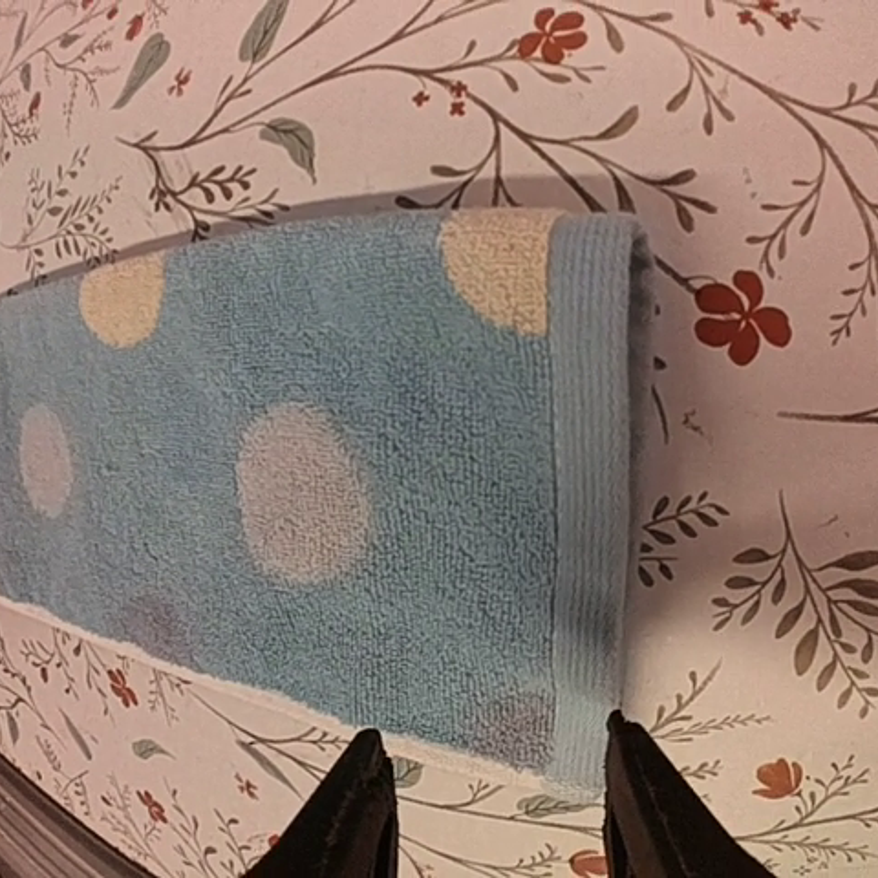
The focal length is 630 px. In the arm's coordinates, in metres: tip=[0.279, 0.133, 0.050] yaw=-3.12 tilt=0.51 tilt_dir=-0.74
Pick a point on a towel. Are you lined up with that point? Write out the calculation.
Towel: pixel (311, 461)
Where the gripper would land: (560, 665)
Gap right in the picture ≈ -0.060 m
Gap up in the picture ≈ 0.041 m
Picture right, in the arm's axes = (cos(yaw), sin(yaw)) = (cos(-3.12), sin(-3.12)) = (-1.000, -0.022)
Picture up, in the arm's axes = (-sin(yaw), cos(yaw)) = (0.022, -1.000)
Move = gap right × picture right + gap up × picture up = -0.060 × (-1.000, -0.022) + 0.041 × (0.022, -1.000) = (0.061, -0.040) m
New position = tip + move = (0.279, 0.133) + (0.061, -0.040) = (0.340, 0.093) m
Distance to move = √(0.061² + (-0.040)²) = 0.073 m
Lined up (within 0.02 m)? 0.073 ≥ 0.02, so no
